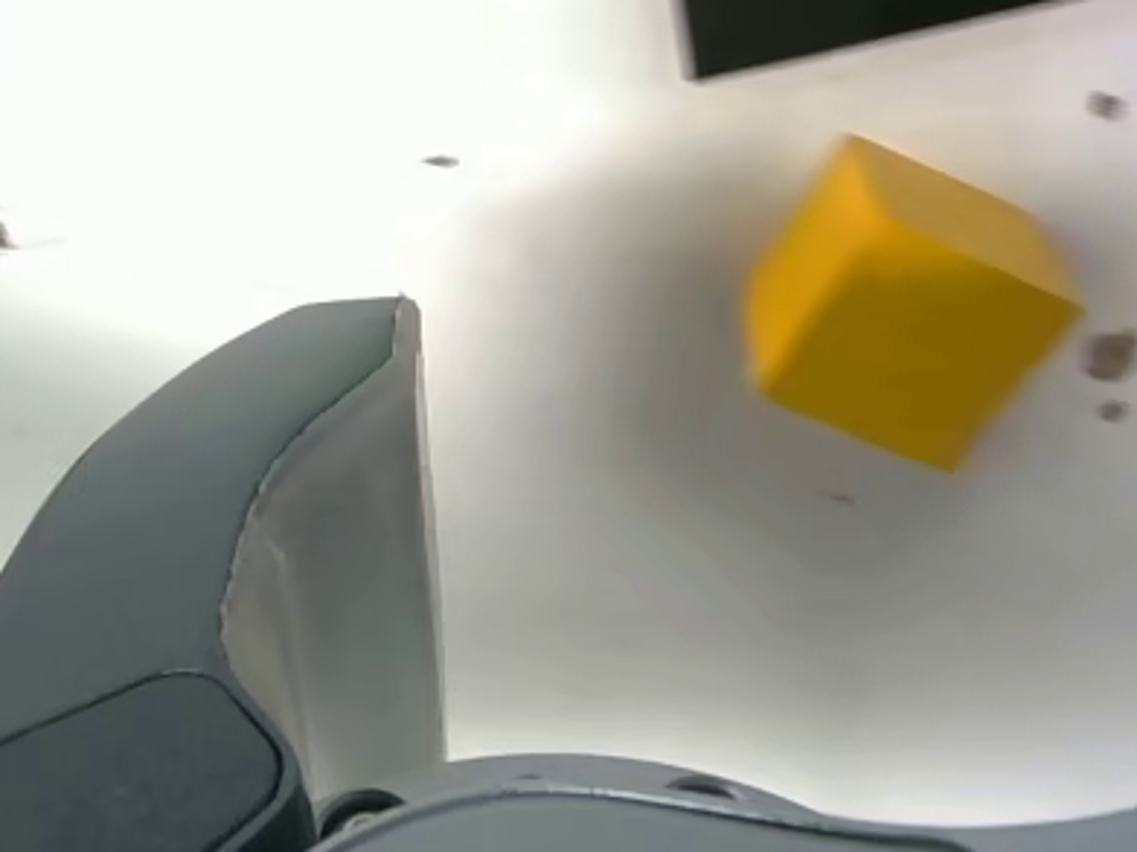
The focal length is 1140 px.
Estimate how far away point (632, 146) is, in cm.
23.1
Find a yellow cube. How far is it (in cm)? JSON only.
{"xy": [908, 298], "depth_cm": 19.6}
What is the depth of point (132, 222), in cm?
26.3
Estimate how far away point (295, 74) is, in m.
0.235
